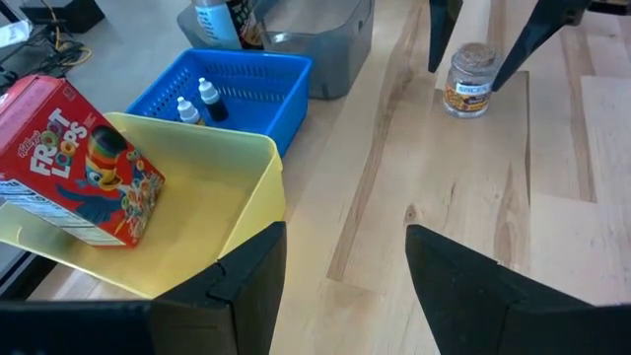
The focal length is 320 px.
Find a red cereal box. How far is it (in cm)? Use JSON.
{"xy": [77, 177], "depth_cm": 21.9}
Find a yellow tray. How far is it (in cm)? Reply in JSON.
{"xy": [222, 196], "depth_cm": 28.9}
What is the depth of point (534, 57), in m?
0.339
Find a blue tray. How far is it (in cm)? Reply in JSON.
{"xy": [259, 79], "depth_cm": 33.3}
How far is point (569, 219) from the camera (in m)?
0.229
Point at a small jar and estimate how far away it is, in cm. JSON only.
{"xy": [476, 59], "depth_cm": 26.5}
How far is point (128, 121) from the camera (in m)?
0.278
